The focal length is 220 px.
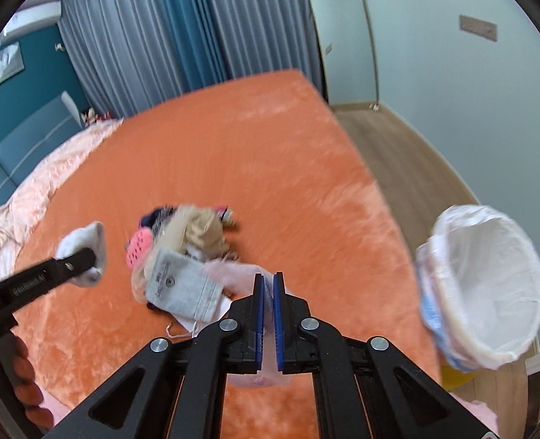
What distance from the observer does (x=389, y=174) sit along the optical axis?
1109mm

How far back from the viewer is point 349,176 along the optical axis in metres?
0.404

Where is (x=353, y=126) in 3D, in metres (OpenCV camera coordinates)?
(0.648, -0.733, 1.555)

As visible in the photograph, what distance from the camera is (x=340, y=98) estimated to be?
71.46 inches

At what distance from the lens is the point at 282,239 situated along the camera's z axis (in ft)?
1.090

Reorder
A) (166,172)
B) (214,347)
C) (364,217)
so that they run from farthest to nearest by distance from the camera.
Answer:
(166,172) > (364,217) > (214,347)

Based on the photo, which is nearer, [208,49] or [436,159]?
[436,159]

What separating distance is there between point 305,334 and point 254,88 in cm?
118.4

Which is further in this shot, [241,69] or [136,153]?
[241,69]

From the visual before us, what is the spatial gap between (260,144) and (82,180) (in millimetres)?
925

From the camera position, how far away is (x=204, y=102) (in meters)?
1.036

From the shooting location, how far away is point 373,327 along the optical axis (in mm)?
216

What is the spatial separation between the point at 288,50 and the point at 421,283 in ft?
6.505

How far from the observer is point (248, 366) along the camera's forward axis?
66 millimetres

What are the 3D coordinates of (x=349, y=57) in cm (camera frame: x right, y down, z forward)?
(71.3, -147.0, 152.6)

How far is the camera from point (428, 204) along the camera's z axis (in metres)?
0.921

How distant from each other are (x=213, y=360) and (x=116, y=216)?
1.905 feet

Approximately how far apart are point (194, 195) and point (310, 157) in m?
0.263

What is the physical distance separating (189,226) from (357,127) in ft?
5.424

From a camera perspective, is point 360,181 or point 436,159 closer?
point 360,181

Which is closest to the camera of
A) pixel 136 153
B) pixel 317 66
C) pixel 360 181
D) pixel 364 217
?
pixel 364 217

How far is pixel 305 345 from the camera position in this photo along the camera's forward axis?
7.2 cm

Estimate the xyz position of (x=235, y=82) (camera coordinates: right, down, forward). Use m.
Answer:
(-0.216, -0.872, 1.223)
